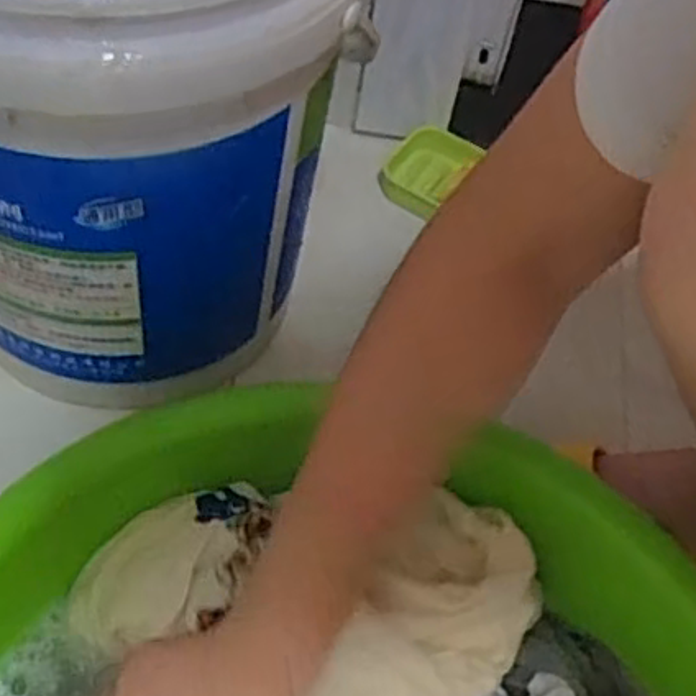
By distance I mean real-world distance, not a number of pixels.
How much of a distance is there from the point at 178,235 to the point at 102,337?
0.346 ft

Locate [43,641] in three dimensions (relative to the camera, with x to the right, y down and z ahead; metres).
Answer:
(-0.164, 0.157, 0.503)

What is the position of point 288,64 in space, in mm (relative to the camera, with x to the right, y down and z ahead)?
(-29, -138, 448)

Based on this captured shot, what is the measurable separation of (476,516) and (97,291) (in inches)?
9.94

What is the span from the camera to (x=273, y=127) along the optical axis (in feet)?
1.644

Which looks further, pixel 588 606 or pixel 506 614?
pixel 588 606

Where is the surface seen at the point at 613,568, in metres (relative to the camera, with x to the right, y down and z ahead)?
(0.139, 0.116, 0.521)

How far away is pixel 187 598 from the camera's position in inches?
18.92

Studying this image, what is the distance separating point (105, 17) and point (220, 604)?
28.9 centimetres

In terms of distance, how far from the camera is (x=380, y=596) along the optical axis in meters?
0.468

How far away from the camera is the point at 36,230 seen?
0.505 metres

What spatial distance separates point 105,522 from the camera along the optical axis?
1.686ft

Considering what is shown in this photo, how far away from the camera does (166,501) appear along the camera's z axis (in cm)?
52.5

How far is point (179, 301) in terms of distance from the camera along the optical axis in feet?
1.921

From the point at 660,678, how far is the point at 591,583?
0.180 feet

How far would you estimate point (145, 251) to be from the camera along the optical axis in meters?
0.529

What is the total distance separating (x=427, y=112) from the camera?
882 millimetres

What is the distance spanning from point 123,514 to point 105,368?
145mm

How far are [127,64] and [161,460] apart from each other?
215mm

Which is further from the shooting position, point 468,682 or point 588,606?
point 588,606
